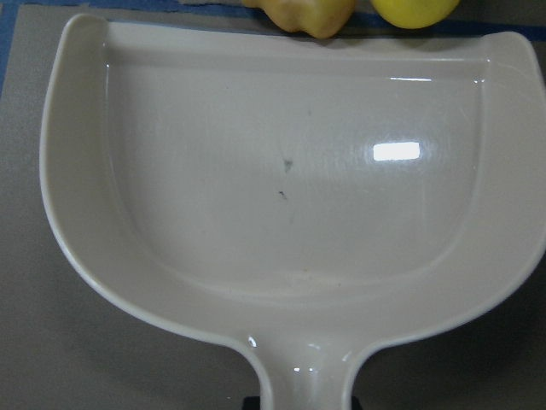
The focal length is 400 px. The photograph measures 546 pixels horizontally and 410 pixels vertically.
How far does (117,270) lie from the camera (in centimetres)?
17.4

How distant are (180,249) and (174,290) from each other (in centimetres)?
2.6

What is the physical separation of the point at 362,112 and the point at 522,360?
0.154 meters

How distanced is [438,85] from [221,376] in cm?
19.5

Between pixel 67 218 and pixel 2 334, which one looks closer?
pixel 67 218

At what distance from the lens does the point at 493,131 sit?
212 mm

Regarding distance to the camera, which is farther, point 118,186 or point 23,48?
point 23,48

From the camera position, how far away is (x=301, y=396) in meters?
0.138

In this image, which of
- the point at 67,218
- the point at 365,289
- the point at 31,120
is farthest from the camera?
the point at 31,120

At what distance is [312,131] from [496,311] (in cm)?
13.6

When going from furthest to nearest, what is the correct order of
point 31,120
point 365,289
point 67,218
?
point 31,120 > point 365,289 > point 67,218

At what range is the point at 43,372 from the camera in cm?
20.0

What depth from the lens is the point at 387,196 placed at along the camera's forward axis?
21.0cm

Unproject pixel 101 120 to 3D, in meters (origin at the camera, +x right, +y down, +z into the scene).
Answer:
(-0.092, -0.047, 0.213)

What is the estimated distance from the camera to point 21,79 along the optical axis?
22.8 centimetres

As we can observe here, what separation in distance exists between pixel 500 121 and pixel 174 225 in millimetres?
180

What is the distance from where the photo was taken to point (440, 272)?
0.633ft

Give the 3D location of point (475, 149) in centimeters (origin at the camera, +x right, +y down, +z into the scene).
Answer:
(10.9, -3.1, 21.5)

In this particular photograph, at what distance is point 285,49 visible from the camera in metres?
0.223

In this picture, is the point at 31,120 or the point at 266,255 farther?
the point at 31,120

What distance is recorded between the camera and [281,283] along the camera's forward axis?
198 mm

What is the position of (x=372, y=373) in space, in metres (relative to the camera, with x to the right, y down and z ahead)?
(0.050, 0.084, 0.202)

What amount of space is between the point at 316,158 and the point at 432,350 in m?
0.116
